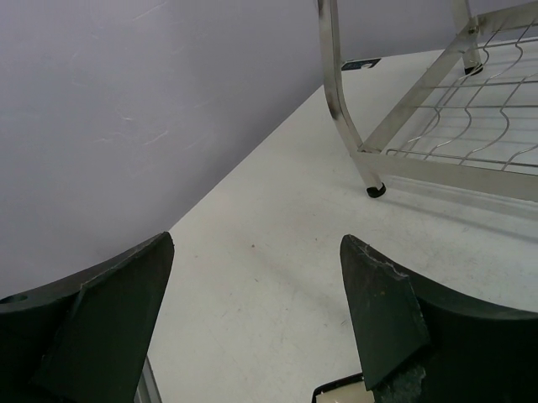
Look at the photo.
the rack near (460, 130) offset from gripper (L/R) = Right 251 millimetres
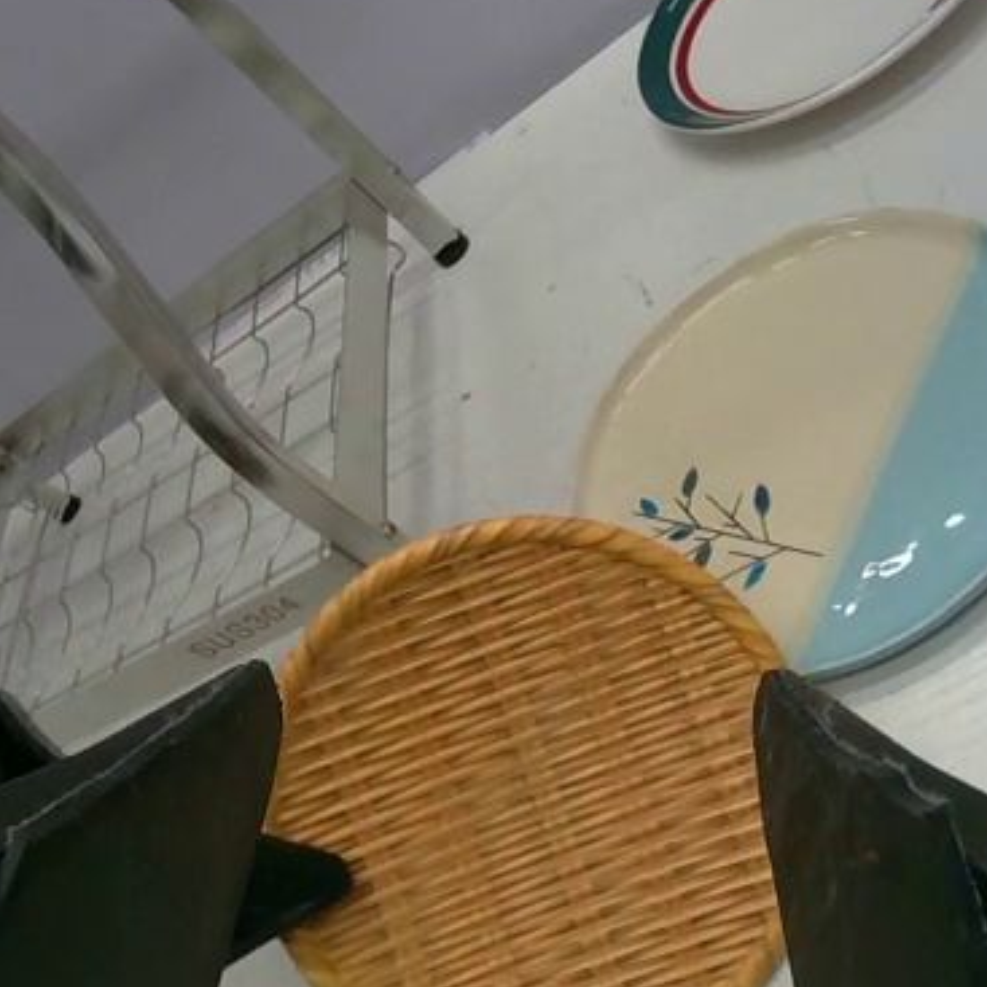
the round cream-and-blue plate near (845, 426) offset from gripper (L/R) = Right 112 millimetres
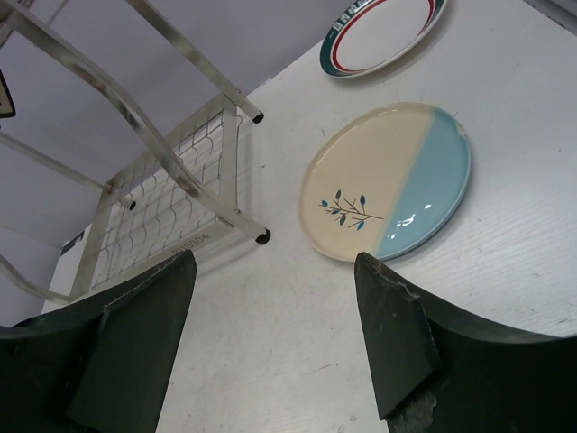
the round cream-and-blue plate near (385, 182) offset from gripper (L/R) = Right 112 millimetres
